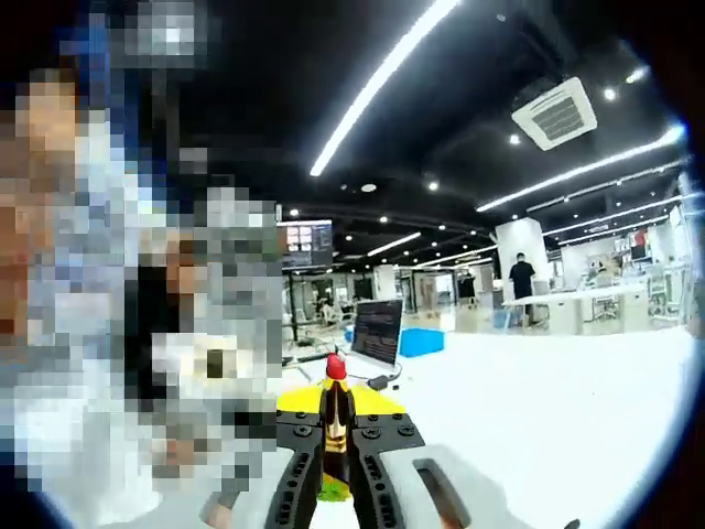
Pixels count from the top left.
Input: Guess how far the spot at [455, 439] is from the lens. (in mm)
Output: about 301 millimeters
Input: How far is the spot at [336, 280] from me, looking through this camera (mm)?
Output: about 4821 millimeters
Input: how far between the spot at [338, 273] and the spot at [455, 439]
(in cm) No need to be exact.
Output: about 479 centimeters
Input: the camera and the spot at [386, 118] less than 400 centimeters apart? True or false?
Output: true
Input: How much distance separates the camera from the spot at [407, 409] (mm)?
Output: about 456 millimeters
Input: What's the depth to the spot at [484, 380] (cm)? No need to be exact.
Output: about 52 centimeters
